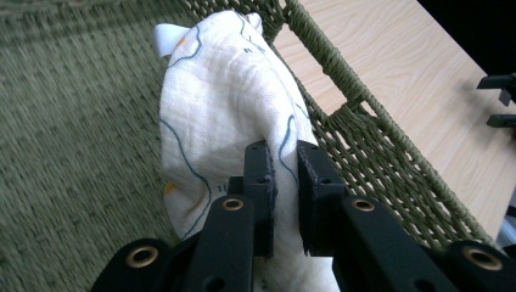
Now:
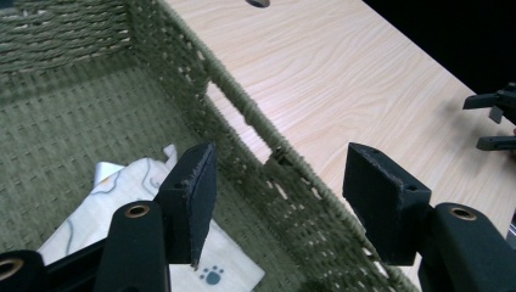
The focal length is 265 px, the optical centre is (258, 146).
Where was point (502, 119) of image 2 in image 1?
[509, 103]
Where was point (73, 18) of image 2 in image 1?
out of view
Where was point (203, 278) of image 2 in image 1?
hidden
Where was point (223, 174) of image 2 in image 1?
hidden
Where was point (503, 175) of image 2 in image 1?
[508, 153]
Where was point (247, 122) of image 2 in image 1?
[327, 70]
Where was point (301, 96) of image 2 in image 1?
hidden
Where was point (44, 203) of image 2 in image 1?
[108, 139]
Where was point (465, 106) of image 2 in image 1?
[479, 86]
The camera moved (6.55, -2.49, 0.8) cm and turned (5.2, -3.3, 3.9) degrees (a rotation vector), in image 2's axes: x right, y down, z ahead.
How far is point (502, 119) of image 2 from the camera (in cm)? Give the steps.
Match in image 1: (509, 103)
Lens distortion: small
Without the rotation = (509, 103) rotated by (-5.2, 3.3, -3.9) degrees = (533, 107)
Disparity in x = 533 - 502 = 31 px
Pixels from centre = 533 - 258 = 275 px
Depth = (focal length * move right - pixels from centre * move ahead) / disparity = (265 * 6.55 - 275 * 0.8) / 31 = (1735.75 - 220) / 31 = 1515.75 / 31 = 48.9 cm
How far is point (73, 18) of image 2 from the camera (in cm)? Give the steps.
Match in image 1: out of view, so can't triangulate
Estimated depth: about 25.5 cm
